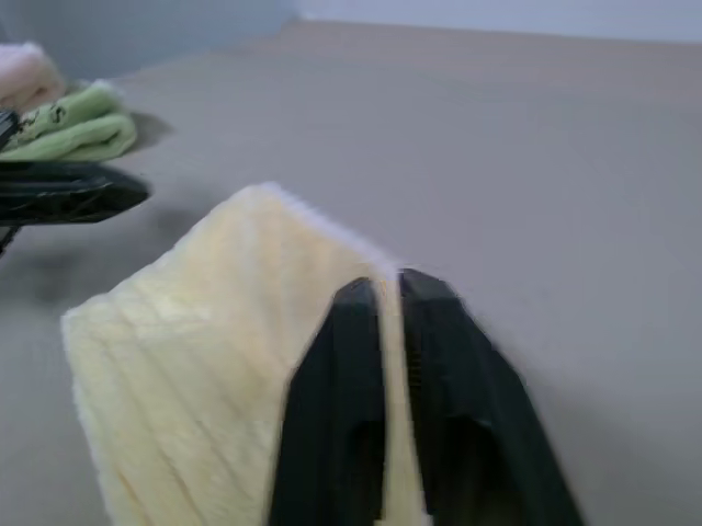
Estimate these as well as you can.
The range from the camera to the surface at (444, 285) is 8.8 cm.
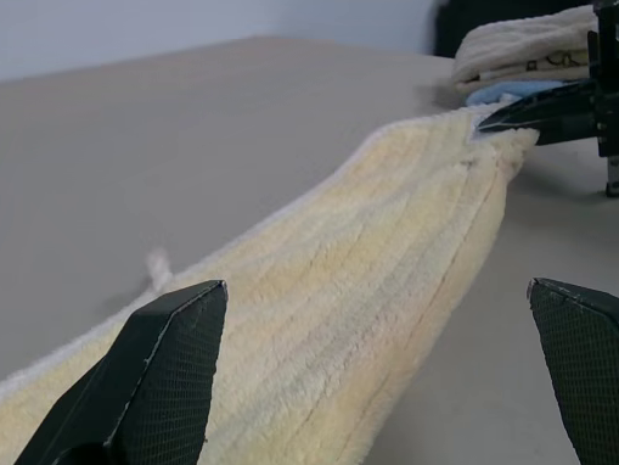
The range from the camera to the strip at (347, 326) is 17.9 cm.
